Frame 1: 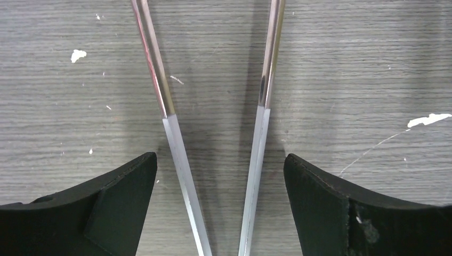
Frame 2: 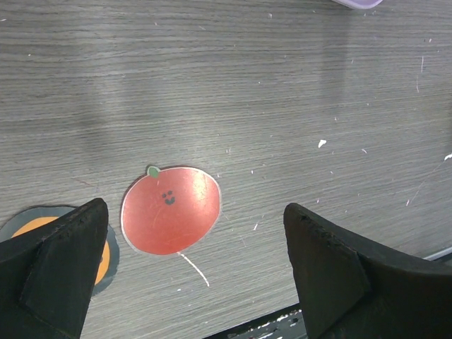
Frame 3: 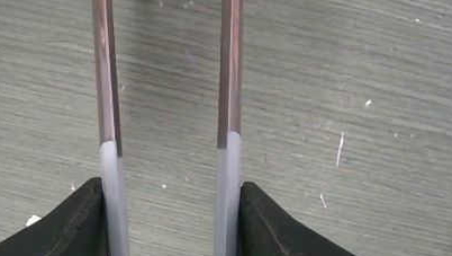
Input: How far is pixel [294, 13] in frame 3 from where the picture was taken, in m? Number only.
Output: 0.220
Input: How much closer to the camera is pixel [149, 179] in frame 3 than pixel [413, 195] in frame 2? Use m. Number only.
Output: 0.182
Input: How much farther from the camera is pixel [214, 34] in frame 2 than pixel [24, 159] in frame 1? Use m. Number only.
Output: 0.074
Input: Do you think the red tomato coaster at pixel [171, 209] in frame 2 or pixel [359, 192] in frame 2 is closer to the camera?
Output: red tomato coaster at pixel [171, 209] in frame 2
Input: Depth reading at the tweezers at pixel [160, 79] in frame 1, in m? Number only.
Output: 0.148
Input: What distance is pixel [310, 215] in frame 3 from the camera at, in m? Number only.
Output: 0.243
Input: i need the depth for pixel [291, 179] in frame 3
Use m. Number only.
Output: 0.238
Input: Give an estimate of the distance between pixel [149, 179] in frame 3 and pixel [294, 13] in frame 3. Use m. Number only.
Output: 0.103
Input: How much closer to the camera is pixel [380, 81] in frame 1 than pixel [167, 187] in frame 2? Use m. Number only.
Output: 0.097
